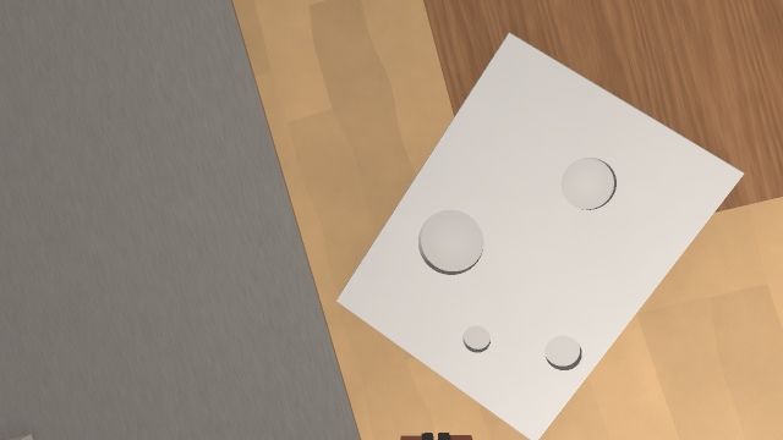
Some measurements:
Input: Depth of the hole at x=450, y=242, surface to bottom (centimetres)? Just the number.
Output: 1.3
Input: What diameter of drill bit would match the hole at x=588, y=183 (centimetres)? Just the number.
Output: 3.2
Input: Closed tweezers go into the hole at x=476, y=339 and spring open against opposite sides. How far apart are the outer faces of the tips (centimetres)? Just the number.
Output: 1.8
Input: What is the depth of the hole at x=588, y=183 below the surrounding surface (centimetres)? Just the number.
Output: 0.7
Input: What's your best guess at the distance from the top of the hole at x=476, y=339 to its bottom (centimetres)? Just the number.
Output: 0.7
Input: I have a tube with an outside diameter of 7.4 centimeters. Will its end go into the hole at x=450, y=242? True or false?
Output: False.
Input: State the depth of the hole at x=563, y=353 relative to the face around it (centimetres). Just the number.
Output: 0.8
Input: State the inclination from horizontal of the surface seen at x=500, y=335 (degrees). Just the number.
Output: 0
